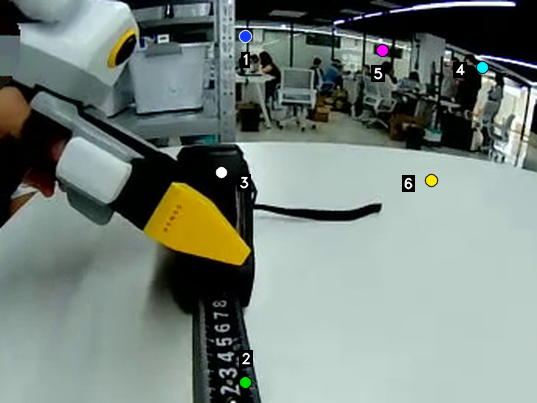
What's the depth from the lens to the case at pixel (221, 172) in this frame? 0.18 m
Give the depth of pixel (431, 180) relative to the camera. 0.45 m
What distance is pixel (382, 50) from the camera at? 5.60 m
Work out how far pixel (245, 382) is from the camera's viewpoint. 0.12 m
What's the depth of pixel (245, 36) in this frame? 5.57 m
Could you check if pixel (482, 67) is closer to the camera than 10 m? yes
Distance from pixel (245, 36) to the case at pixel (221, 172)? 6.22 m
